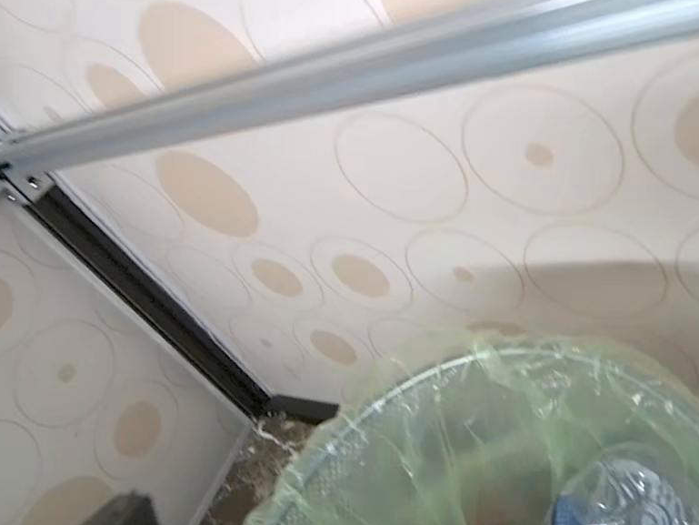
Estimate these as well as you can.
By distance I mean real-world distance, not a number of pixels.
distance from the point at column 159, row 96 to the point at column 658, row 431 is roughly 0.38 m
The z-distance from the camera to the point at column 171, row 125 is 0.46 m.
Of the point at column 483, row 522 and the point at column 159, row 96, the one sitting further away is the point at column 159, row 96.
The distance of the point at column 171, row 125 from the point at column 158, row 256 is about 0.30 m.
